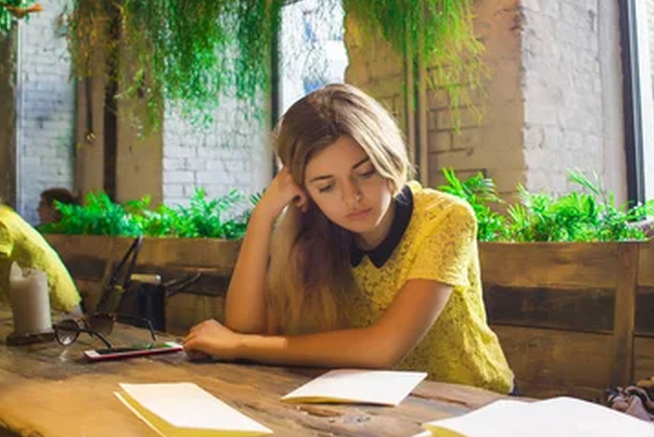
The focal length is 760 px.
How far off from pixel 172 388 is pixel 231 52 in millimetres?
1602

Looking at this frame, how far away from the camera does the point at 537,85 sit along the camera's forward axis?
9.93 feet

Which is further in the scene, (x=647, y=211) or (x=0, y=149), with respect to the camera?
(x=0, y=149)

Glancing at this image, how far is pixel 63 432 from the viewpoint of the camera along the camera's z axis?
3.19 feet

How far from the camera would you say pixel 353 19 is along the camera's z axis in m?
2.12

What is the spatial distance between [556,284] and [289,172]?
0.71 metres

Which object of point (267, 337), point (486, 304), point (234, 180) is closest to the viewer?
point (267, 337)

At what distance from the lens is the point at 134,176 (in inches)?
236

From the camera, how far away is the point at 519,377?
6.24ft

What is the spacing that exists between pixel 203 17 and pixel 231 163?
3610 millimetres

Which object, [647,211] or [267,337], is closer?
[267,337]

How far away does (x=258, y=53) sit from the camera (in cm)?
246

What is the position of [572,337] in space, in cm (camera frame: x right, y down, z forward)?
(58, 28, 177)

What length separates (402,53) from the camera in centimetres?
218

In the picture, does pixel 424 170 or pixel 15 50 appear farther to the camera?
pixel 15 50

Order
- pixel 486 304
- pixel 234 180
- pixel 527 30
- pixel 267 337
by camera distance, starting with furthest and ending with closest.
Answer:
1. pixel 234 180
2. pixel 527 30
3. pixel 486 304
4. pixel 267 337

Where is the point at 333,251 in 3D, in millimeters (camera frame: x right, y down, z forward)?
(15, 68, 1615)

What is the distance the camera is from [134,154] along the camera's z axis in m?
6.01

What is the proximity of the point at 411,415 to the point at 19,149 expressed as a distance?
6.30 m

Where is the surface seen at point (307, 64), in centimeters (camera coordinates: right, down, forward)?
(-7, -53, 261)

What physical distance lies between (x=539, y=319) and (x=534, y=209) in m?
0.40

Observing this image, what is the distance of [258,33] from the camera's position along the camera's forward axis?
7.89 ft

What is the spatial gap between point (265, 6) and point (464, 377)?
1351mm
